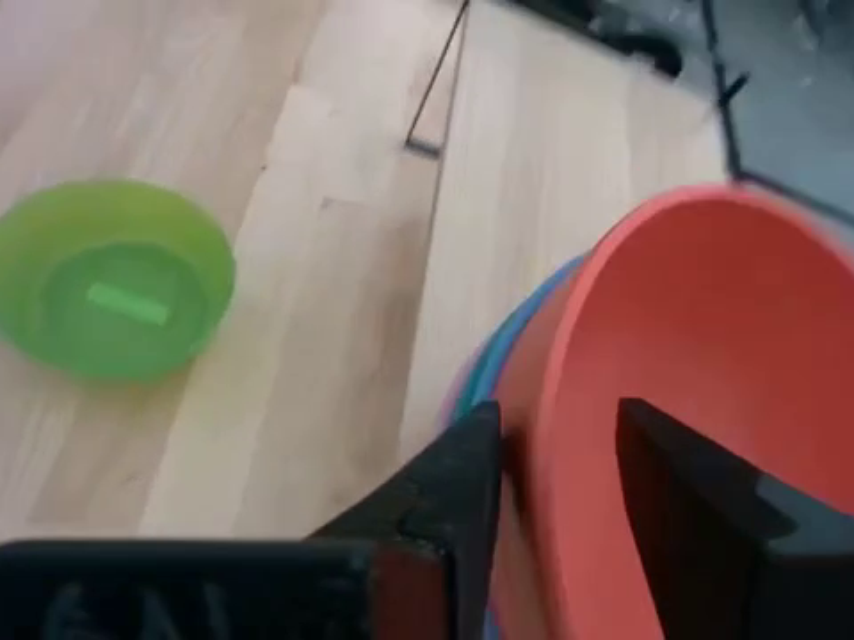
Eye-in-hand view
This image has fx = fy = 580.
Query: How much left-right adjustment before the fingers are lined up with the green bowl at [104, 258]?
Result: Left: 9.8 in.
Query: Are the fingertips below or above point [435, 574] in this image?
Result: Above.
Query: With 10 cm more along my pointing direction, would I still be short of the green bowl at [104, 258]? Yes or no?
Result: Yes.
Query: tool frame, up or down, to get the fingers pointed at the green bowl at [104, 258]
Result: Down.
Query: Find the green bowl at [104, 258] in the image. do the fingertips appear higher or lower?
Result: Lower.
